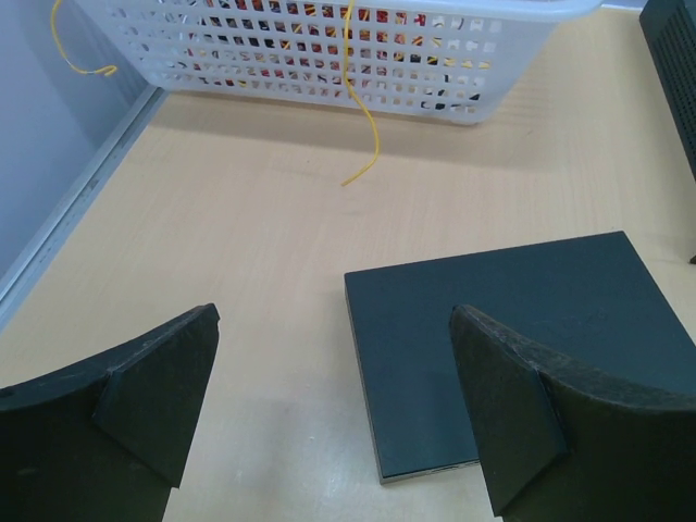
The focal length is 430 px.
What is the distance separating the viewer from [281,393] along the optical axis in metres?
0.22

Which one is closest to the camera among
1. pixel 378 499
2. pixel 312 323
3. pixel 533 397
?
pixel 533 397

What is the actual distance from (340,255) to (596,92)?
0.25 meters

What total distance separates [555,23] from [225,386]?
0.839ft

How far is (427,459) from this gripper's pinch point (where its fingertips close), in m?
0.08

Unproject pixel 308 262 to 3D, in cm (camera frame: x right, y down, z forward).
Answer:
(-2.6, -0.3, 25.7)

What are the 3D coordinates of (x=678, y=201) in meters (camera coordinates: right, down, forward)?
(0.213, -0.043, 0.275)

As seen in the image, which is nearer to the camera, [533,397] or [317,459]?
[533,397]

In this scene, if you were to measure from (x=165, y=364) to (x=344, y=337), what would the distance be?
0.426ft

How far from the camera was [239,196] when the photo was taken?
285mm

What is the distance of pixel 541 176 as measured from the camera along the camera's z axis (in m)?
0.29

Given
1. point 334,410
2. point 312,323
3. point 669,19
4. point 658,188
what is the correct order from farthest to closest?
point 669,19 > point 658,188 > point 312,323 > point 334,410

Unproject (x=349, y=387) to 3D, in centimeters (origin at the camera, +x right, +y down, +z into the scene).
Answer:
(-0.1, 6.1, 21.6)

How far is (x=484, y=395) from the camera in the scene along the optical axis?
11.5 centimetres

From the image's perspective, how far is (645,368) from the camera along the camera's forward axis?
193 millimetres

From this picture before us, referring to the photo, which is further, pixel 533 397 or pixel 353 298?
pixel 353 298

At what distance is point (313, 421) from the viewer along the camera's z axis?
0.681 ft

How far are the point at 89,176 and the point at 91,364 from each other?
0.29 meters

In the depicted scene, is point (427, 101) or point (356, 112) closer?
point (427, 101)

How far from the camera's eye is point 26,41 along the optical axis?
11.10 inches

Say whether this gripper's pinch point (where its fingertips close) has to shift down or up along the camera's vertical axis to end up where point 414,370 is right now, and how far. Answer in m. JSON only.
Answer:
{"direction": "down", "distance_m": 0.031}

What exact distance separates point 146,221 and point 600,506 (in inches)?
11.04

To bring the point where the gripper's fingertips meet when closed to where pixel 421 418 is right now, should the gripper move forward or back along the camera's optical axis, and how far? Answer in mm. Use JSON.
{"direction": "forward", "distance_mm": 35}

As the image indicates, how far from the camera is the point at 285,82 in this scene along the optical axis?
0.30m

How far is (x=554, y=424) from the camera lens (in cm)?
7.6

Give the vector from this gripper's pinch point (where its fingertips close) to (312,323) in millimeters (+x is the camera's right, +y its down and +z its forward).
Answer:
(-15, 15, 86)

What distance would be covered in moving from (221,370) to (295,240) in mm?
89
